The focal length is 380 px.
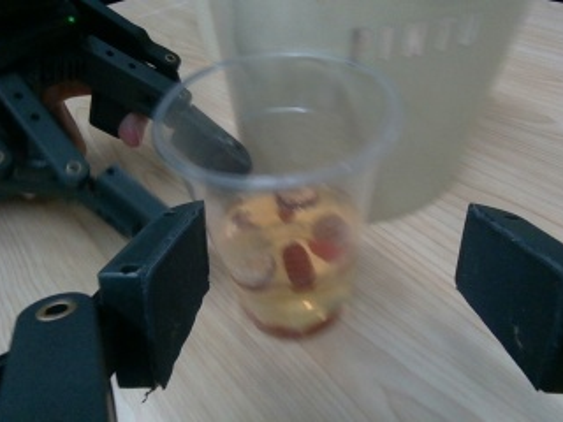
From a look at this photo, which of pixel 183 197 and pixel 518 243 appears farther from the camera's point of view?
pixel 183 197

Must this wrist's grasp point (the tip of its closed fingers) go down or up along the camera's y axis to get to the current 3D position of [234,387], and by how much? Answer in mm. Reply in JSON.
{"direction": "down", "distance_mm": 60}

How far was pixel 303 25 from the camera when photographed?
0.133 metres

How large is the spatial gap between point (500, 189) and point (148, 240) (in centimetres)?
20.2

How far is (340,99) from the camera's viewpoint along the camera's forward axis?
0.138 m

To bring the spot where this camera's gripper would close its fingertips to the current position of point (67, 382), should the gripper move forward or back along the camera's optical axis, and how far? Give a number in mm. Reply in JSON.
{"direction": "back", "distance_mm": 64}

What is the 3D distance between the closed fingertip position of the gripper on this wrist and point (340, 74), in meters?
0.060

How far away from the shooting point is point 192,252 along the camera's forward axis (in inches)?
3.18

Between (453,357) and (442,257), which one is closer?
(453,357)

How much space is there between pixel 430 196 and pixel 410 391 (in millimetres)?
103

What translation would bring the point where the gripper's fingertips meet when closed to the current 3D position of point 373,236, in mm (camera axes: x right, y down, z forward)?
(34, 6, 80)

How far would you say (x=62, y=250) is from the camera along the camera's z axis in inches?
7.96

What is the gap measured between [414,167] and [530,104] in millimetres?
158

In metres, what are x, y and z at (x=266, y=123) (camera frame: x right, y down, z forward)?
(-0.005, -0.032, 0.139)

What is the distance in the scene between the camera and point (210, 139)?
0.403 feet

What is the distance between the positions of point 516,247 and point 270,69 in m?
0.105

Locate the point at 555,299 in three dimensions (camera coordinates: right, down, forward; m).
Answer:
(0.044, 0.014, 0.059)

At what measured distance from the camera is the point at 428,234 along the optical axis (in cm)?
19.0

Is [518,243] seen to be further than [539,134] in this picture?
No

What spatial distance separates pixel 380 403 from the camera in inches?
5.32

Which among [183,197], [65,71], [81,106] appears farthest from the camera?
[81,106]

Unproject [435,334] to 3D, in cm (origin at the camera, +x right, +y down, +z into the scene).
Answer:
(6.3, 5.0, 15.3)

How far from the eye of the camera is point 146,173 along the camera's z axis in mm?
243

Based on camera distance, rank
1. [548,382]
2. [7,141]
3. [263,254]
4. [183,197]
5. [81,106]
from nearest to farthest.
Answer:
1. [548,382]
2. [263,254]
3. [7,141]
4. [183,197]
5. [81,106]

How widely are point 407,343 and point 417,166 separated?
8.0cm

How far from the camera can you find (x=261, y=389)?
142 mm

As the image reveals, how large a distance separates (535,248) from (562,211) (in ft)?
0.541
